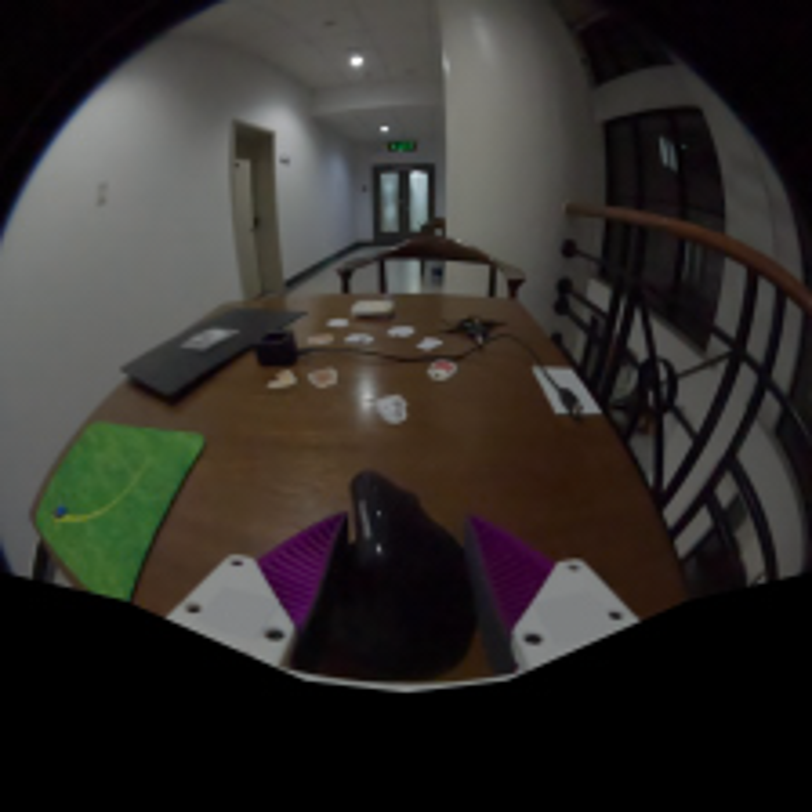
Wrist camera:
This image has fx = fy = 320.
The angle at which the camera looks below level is 35 deg.
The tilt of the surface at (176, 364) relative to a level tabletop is 1 deg.
